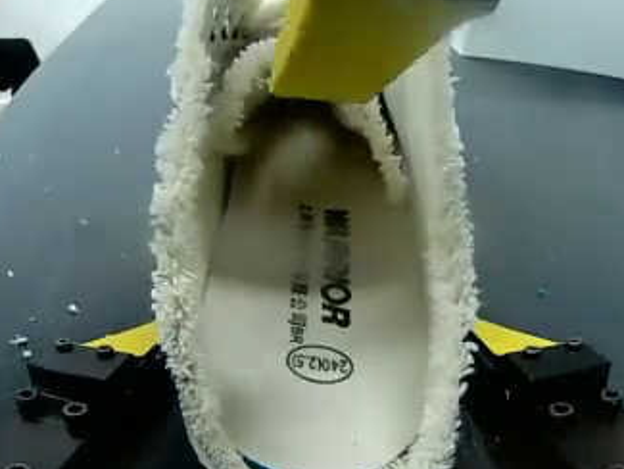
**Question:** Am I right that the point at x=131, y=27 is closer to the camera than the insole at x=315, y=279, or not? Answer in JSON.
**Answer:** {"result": false}

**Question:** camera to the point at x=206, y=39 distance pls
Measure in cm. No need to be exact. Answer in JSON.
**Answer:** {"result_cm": 10}

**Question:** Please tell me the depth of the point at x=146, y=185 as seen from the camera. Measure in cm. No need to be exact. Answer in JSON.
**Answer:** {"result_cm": 18}

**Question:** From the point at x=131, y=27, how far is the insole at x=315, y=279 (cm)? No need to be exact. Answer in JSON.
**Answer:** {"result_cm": 37}

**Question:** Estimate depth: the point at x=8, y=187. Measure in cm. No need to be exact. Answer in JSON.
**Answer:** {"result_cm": 17}

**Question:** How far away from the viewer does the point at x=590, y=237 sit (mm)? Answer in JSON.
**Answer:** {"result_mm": 175}

